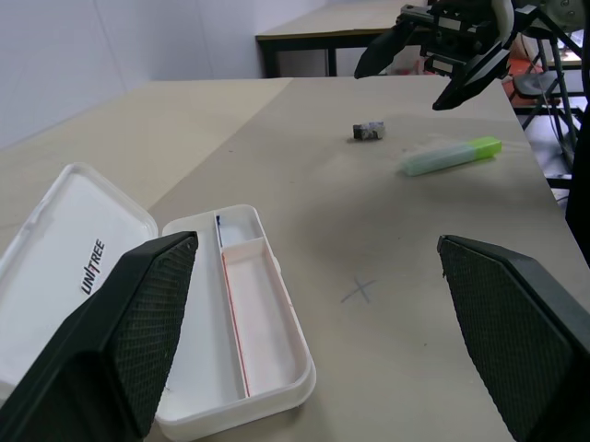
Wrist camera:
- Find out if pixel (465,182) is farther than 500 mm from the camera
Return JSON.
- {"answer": false}
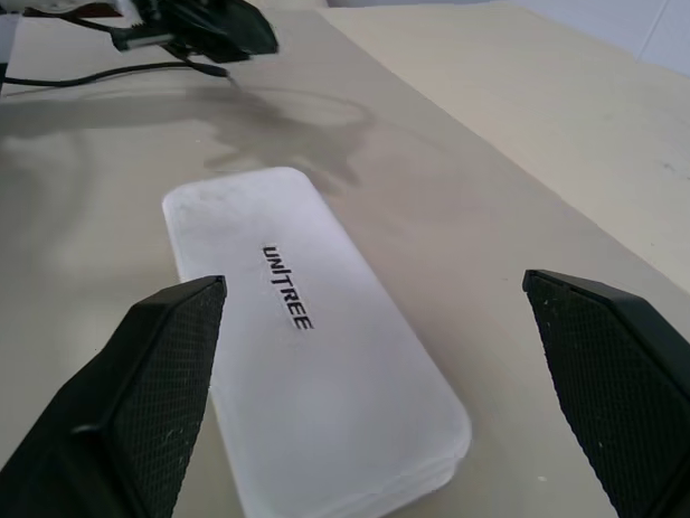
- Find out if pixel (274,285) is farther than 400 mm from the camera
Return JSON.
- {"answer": false}
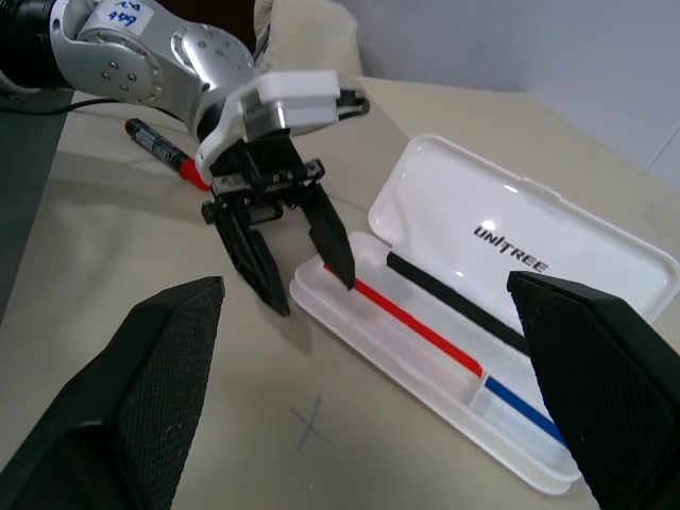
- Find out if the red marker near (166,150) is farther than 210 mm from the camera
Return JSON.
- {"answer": true}
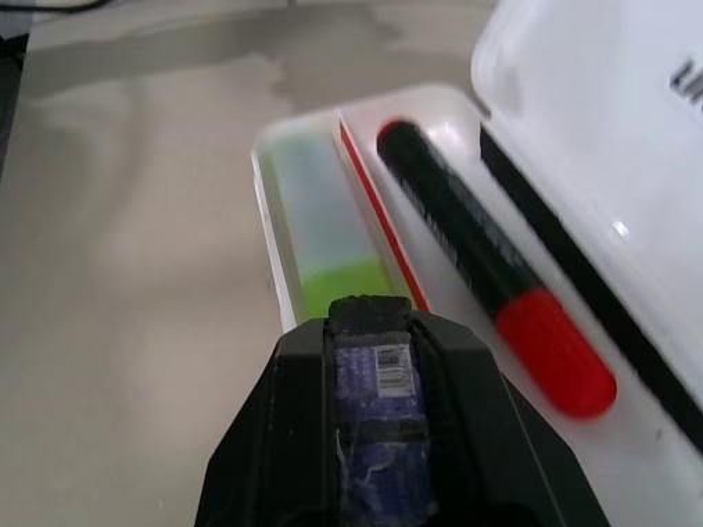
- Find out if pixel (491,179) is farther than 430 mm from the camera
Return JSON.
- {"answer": false}
